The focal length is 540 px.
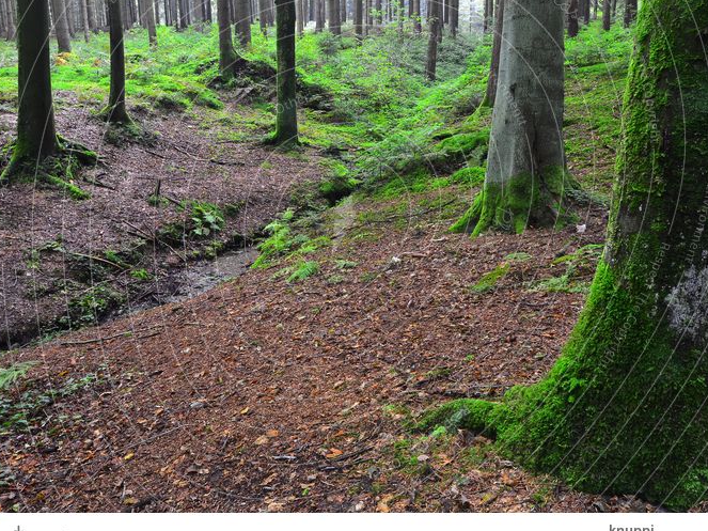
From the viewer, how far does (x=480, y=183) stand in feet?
31.4

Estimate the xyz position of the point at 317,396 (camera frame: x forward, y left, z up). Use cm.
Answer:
(453, 31, -111)

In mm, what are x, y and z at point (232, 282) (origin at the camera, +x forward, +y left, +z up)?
(8827, 2016, -281)

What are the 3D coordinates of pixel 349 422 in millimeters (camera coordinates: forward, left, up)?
(3961, 33, -1153)

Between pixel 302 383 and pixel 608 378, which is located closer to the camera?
pixel 608 378

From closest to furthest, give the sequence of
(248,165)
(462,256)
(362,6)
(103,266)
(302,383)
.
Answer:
(302,383) < (462,256) < (103,266) < (248,165) < (362,6)

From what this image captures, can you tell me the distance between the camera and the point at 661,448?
9.42 feet

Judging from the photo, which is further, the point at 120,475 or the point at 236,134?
the point at 236,134

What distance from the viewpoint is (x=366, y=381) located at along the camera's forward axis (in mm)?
4560

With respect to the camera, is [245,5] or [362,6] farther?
[362,6]

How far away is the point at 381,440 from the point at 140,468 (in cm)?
188

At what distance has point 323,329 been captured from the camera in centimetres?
603

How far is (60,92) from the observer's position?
14707 millimetres

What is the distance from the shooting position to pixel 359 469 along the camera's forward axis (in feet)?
11.1

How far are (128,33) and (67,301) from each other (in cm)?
3208

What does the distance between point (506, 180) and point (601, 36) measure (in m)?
15.6

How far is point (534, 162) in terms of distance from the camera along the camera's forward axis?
6.95m

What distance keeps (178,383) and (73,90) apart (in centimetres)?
1319

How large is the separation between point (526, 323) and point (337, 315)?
226cm

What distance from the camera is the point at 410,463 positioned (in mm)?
3345

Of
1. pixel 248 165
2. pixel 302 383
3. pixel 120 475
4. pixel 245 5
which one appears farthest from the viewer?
pixel 245 5

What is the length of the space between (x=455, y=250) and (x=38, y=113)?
8649 mm

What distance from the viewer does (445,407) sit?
3.73 metres
